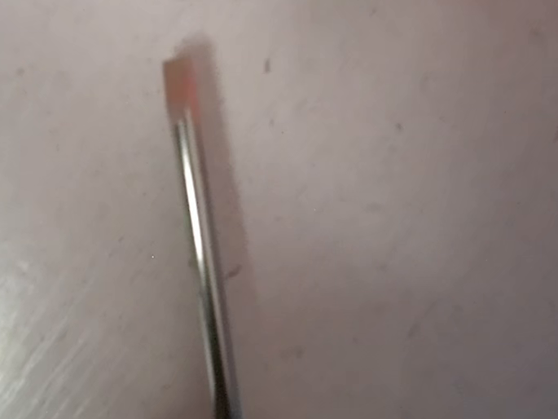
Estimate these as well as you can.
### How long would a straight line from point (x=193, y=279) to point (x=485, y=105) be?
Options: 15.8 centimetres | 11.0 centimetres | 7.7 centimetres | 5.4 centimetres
5.4 centimetres

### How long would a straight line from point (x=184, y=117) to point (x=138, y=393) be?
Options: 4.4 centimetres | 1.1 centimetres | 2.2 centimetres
4.4 centimetres

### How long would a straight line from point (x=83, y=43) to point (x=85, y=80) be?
0.5 centimetres

